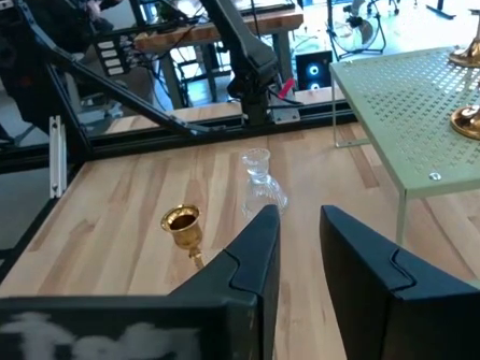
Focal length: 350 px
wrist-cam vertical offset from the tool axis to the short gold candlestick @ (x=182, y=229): 8.9cm down
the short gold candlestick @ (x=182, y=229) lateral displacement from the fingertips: 8.2cm to the left
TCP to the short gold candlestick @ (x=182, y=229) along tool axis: 14.4cm
